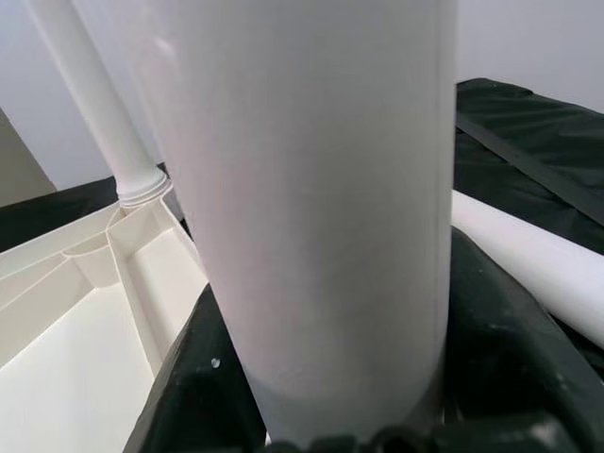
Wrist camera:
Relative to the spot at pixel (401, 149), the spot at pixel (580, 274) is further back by 0.15 m.
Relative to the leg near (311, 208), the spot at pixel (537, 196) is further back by 0.30 m.
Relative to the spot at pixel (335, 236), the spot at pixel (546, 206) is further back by 0.28 m.
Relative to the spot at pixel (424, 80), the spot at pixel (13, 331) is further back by 0.19 m.
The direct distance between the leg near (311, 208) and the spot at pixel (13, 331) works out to 0.27 m.
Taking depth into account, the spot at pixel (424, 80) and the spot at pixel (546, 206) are 0.35 m apart.
